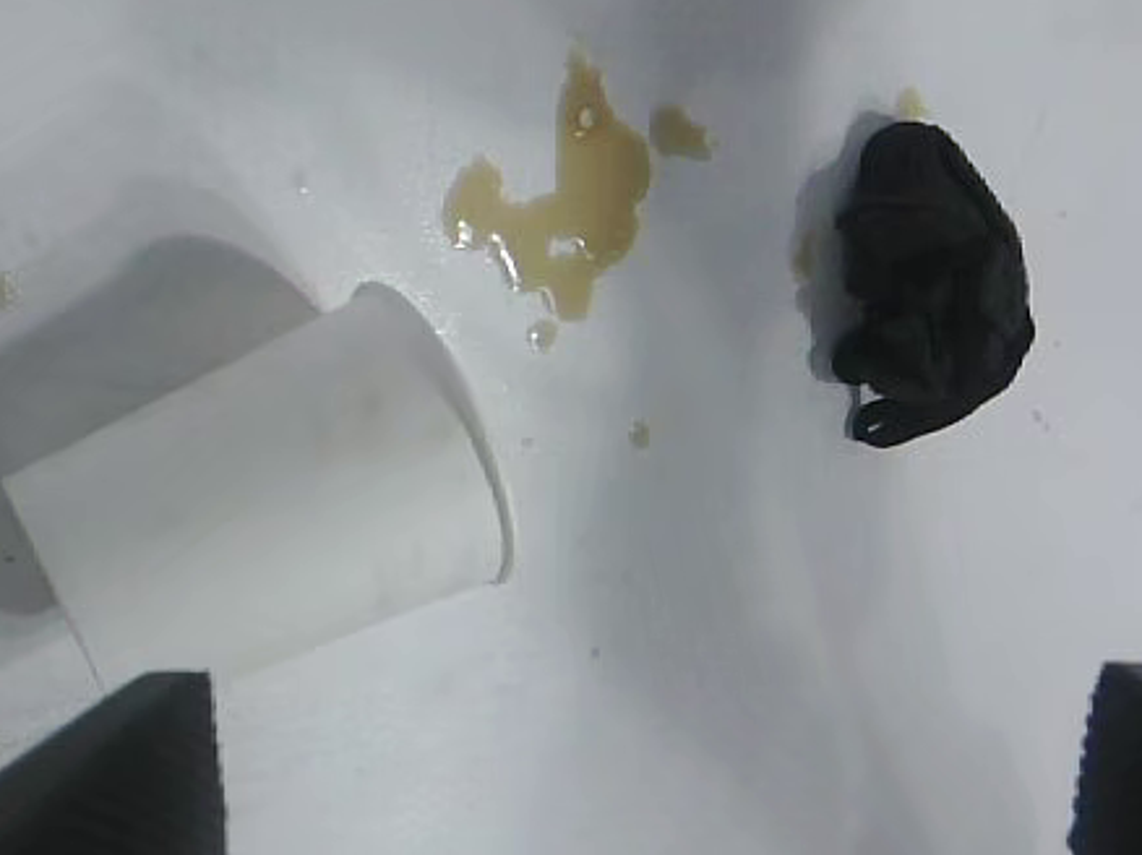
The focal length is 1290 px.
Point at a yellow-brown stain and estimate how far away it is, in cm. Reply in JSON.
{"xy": [559, 238], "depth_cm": 34.1}
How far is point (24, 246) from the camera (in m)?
0.253
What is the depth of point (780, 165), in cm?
39.0
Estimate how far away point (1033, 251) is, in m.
0.492
